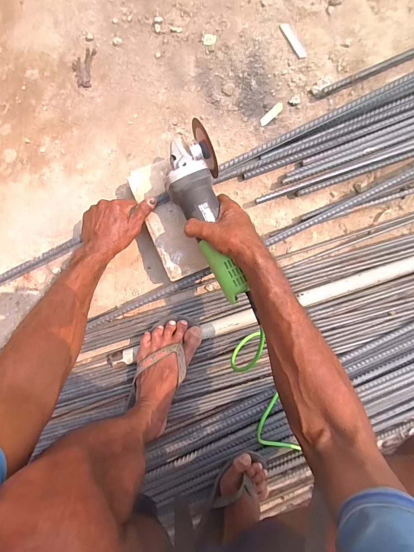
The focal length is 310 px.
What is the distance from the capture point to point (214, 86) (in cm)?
61.7

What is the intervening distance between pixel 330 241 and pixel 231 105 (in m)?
0.349

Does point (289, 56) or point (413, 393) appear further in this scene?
point (413, 393)

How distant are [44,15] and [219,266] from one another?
0.626m

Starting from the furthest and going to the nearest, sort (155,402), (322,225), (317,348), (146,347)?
1. (322,225)
2. (146,347)
3. (155,402)
4. (317,348)

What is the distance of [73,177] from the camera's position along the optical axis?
0.621 m

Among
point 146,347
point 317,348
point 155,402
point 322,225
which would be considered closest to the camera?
point 317,348

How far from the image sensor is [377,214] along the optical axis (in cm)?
66.5

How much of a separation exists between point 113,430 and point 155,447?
340mm

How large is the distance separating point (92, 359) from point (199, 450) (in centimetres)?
28.5

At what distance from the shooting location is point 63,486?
0.201 metres

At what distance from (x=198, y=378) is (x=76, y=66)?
67.9 cm

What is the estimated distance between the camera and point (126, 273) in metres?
0.632

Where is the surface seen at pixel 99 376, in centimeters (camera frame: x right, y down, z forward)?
(-21.9, 20.6, 62.6)

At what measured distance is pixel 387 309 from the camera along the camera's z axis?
2.112ft

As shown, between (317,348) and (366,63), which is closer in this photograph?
(317,348)

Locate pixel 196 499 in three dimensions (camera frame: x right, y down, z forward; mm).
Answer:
(-22, 469, 642)

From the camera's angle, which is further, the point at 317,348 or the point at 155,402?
the point at 155,402

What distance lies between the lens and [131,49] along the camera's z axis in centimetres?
61.0

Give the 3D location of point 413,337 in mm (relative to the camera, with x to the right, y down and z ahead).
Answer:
(419, 124, 623)

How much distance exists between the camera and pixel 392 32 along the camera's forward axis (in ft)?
1.930

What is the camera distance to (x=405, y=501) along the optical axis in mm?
242

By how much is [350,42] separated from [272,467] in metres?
0.882
